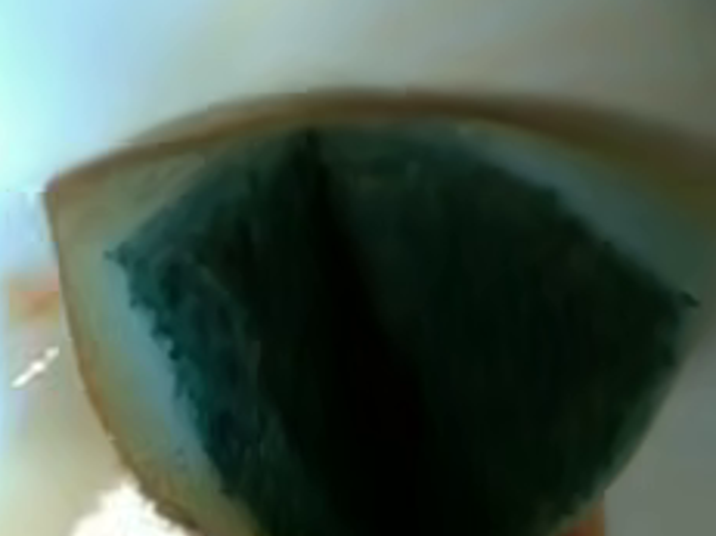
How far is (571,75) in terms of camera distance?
0.300 feet

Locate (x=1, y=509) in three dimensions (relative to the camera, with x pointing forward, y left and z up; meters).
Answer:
(0.099, 0.034, -0.023)

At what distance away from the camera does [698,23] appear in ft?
0.30

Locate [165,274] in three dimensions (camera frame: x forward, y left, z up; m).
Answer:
(0.091, 0.017, 0.000)

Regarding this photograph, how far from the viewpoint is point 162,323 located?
0.09 meters

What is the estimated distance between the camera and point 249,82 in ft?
0.29

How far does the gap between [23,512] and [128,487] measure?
1.0 centimetres

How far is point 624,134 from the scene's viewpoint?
0.09 m

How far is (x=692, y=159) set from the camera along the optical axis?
0.314 feet

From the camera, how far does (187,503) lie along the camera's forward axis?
100 millimetres

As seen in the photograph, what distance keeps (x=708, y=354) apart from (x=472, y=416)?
34mm

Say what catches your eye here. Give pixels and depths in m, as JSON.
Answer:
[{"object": "sponge", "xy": [392, 345], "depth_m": 0.083}]

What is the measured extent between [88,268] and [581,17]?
50mm

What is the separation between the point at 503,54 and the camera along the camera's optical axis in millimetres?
90
